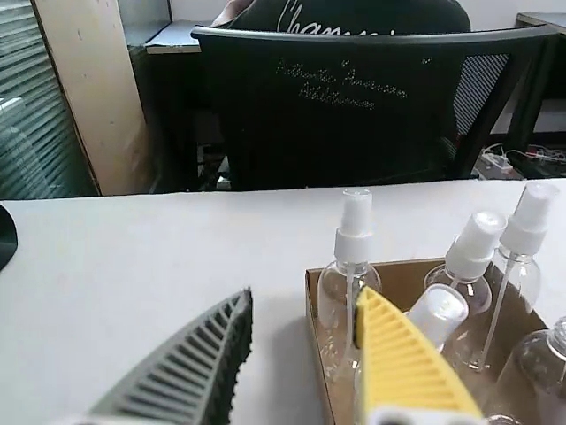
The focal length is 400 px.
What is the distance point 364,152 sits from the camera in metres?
0.679

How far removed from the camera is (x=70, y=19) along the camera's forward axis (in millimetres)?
1033

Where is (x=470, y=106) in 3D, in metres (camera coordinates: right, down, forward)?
(0.295, -0.170, 0.637)

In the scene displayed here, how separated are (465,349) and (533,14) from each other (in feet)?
7.189

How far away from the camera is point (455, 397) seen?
85mm

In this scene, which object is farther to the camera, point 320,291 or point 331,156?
point 331,156

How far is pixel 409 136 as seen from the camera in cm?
66.1

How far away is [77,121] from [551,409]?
1.162 meters

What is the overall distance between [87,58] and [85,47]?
0.099ft

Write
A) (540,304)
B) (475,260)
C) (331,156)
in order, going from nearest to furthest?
(475,260)
(540,304)
(331,156)

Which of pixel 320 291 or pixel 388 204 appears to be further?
pixel 388 204

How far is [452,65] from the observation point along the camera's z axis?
1.822ft

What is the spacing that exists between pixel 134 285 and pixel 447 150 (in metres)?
0.567

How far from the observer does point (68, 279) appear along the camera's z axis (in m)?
0.415

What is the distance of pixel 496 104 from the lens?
0.628 m

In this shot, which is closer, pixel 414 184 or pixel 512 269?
pixel 512 269

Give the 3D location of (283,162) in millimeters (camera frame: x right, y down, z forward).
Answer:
(-2, -91, 709)

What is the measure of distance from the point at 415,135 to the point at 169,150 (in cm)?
131.0

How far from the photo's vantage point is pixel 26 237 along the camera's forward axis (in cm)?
47.9

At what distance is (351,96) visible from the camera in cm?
59.4

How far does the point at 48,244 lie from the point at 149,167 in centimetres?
112.5

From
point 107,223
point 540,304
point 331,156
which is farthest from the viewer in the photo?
point 331,156

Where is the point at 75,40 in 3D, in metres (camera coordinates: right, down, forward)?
(-0.551, -0.456, 1.054)
